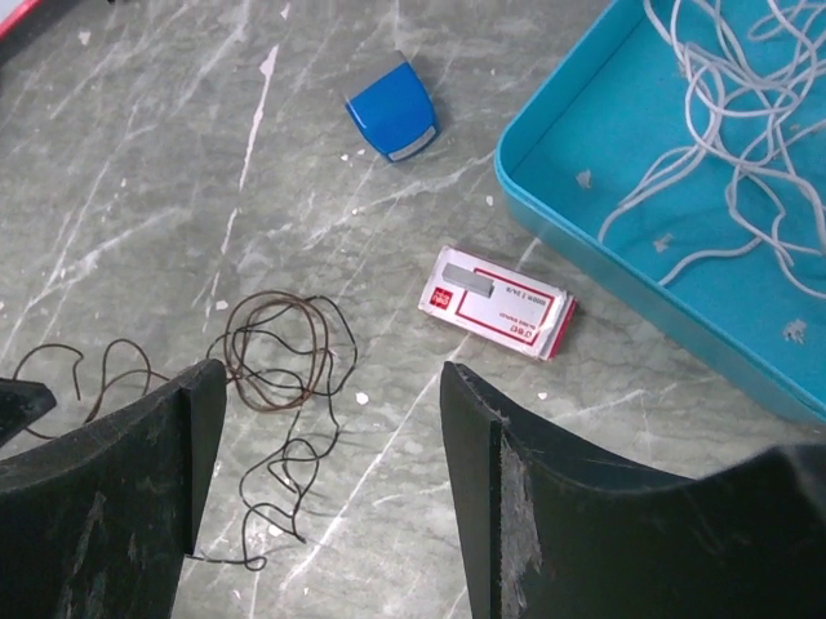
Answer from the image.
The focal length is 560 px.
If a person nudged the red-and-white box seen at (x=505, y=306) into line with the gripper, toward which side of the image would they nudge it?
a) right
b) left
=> b
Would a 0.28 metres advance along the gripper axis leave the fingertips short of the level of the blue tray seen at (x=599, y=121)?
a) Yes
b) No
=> b
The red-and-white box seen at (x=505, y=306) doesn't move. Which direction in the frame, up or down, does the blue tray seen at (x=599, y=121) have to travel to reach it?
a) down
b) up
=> a
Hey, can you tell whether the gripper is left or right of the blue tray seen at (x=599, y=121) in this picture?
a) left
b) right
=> a
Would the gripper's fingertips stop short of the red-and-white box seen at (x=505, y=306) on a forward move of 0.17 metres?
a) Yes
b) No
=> b
